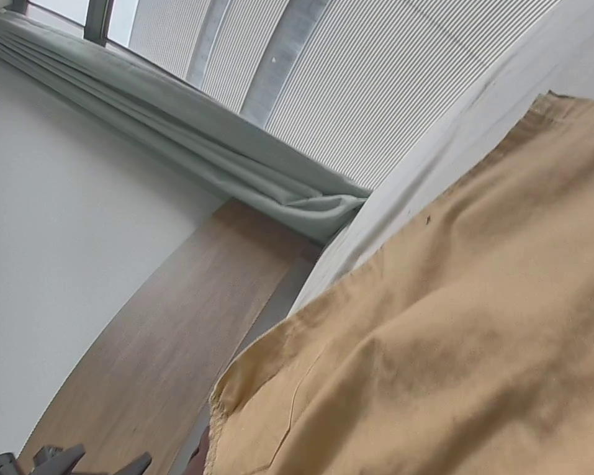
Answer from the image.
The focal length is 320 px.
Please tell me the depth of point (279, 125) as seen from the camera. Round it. 132 cm.
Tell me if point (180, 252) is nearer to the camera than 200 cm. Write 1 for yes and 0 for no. 1
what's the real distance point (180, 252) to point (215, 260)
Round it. 13 cm.
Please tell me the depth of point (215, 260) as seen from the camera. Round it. 123 cm.
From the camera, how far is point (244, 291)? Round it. 118 cm.
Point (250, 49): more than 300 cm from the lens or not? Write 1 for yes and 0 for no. 0
